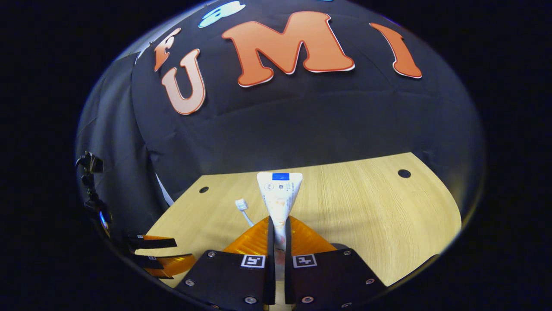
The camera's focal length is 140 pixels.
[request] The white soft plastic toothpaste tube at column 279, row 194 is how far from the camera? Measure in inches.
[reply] Around 5.3 inches.
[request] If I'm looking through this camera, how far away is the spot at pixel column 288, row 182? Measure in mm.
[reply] Approximately 138 millimeters.
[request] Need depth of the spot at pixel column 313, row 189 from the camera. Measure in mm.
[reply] The spot at pixel column 313, row 189 sits about 398 millimeters away.
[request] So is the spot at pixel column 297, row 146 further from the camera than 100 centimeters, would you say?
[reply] No.
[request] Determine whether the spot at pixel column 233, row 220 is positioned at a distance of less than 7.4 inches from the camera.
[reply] No.
